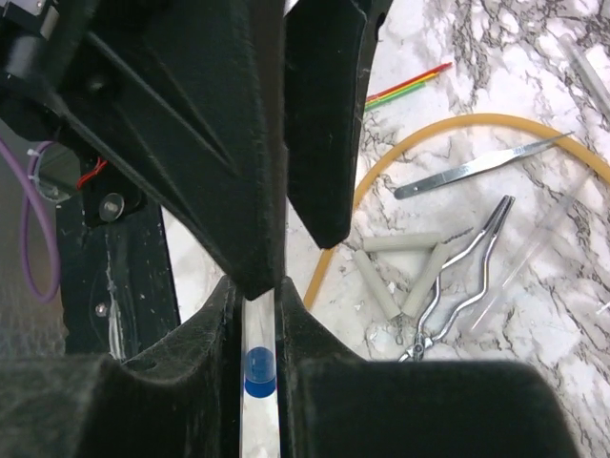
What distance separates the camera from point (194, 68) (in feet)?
0.32

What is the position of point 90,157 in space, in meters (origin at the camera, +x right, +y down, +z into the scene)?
(-0.224, -0.074, 0.415)

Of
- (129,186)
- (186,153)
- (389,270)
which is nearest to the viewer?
(186,153)

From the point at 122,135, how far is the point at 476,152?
0.27 m

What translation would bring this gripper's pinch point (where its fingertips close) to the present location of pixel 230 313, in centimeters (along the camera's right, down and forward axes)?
(-0.3, 0.2, -4.5)

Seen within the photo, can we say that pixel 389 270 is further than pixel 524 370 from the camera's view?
Yes

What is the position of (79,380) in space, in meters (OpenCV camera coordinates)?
(-0.018, 0.012, 0.032)

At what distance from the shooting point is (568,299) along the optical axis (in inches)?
10.71

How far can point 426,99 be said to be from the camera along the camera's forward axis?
0.34 meters

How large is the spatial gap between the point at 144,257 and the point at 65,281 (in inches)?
3.72

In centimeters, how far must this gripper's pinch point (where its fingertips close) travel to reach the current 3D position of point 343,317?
17.3

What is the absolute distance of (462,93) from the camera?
1.089ft

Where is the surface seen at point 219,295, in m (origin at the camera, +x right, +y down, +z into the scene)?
(-0.025, 0.019, 0.118)

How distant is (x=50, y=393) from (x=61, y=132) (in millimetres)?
409

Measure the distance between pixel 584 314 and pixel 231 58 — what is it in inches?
10.78

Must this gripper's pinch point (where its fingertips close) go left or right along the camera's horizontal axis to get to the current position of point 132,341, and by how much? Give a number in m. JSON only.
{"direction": "left", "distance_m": 0.138}

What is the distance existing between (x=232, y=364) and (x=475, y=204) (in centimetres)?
25.4

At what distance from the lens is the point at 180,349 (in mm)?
79

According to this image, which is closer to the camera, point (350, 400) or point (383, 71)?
point (350, 400)

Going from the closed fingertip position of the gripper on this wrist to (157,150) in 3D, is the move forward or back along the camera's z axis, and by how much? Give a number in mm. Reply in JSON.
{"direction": "back", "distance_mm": 36}

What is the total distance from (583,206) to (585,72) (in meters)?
0.10

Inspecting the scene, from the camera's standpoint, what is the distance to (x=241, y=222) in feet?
0.36

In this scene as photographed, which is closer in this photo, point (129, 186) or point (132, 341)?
point (132, 341)

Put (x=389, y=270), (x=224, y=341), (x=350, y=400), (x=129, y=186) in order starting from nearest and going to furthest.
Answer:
(x=350, y=400) → (x=224, y=341) → (x=389, y=270) → (x=129, y=186)

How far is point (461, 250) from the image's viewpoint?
29.9 cm

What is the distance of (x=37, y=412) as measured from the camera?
3.0 cm

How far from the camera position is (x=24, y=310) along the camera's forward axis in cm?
40.0
